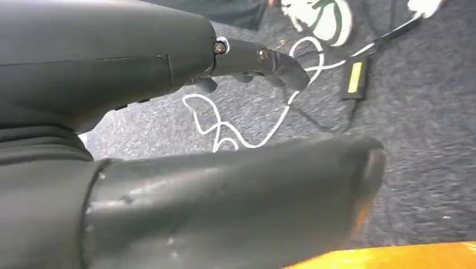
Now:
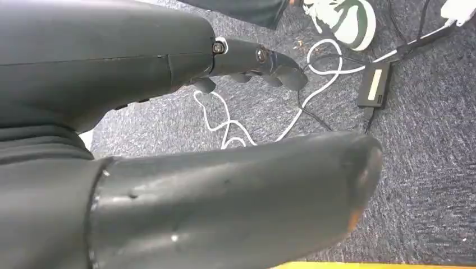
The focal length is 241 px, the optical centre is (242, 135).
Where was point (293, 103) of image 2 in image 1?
[280, 101]
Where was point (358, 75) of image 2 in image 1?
[339, 69]
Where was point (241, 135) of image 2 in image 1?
[232, 136]
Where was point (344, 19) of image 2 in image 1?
[321, 17]
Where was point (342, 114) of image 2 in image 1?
[326, 108]
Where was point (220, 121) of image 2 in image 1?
[211, 124]
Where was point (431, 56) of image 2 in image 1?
[404, 47]
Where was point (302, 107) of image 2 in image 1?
[288, 104]
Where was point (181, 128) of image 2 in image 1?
[173, 133]
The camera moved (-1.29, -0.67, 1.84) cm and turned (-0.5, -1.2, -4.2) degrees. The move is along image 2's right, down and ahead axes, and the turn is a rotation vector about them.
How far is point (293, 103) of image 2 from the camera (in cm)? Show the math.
Same point in image 1: (280, 101)
Lens distortion: small
Corrected for the turn = (280, 101) rotated by (0.5, 1.2, 4.2) degrees = (288, 102)
Disparity in x = 288 - 293 = -5 px, too small to triangulate
Estimated depth ~ 67.0 cm
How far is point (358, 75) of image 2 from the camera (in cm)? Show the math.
Same point in image 1: (339, 69)
Lens distortion: small
Corrected for the turn = (339, 69) rotated by (0.5, 1.2, 4.2) degrees = (350, 74)
Disparity in x = 350 - 358 = -8 px, too small to triangulate
Estimated depth ~ 56.8 cm
